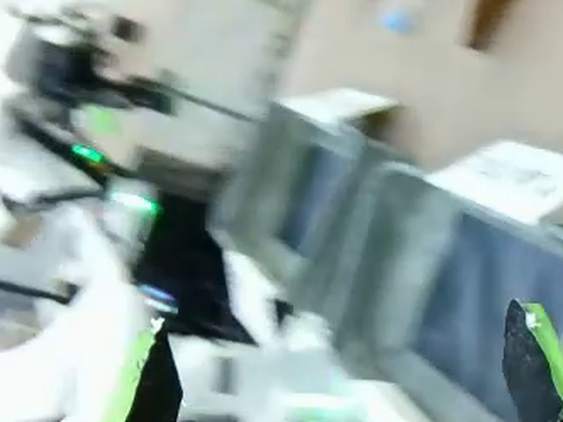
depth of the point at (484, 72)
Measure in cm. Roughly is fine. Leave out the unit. 66
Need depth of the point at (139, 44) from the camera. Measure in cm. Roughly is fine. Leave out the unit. 199
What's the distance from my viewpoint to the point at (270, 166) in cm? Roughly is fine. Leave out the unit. 93
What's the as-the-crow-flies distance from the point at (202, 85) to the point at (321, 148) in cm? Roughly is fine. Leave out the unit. 245
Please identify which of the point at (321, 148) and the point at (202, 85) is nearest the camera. point at (321, 148)
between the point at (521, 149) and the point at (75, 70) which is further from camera point at (75, 70)
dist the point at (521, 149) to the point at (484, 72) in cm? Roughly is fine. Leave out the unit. 15
